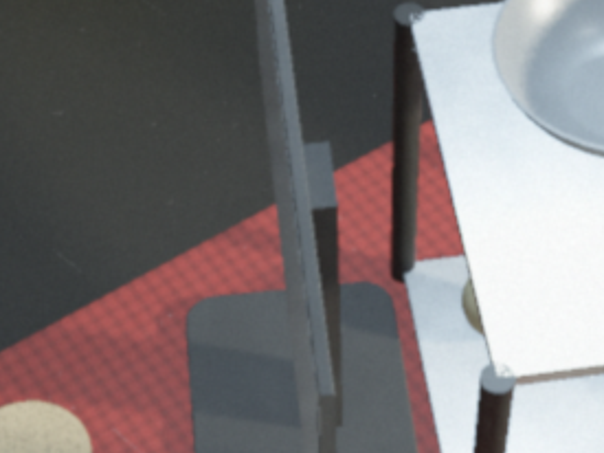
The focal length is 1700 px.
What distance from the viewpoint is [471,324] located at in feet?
4.351

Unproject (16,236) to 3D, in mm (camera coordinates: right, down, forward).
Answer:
(-373, 13, 2234)

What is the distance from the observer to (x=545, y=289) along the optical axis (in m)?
1.025

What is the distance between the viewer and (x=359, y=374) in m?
1.335

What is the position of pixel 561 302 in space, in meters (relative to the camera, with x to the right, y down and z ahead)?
(0.156, 0.046, 1.019)

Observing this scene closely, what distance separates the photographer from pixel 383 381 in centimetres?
133.1

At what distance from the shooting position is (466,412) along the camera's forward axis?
130.8 cm

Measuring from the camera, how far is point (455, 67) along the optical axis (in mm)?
1141

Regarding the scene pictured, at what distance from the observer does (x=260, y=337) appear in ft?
4.462

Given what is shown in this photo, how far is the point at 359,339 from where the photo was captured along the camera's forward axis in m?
1.356

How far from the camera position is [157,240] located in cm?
222.3
